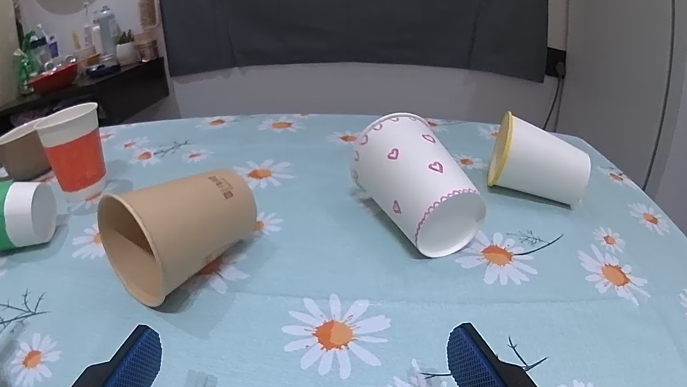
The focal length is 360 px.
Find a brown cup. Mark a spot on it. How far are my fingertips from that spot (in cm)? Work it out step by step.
Where the fingertips would meet: at (302, 327), depth ≈ 12.9 cm
Brown cup: at (179, 237), depth ≈ 18.2 cm
Forward = object depth - fingertip depth = 18.2 - 12.9 = 5.3 cm
Right of the fingertips ≈ -6.5 cm
Down from the fingertips ≈ -3.2 cm
Total distance = √(forward² + right² + down²) = √(5.3² + (-6.5)² + (-3.2)²) = 9.0 cm
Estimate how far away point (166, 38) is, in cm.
96.7
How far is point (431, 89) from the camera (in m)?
0.920
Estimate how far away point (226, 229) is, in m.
0.214
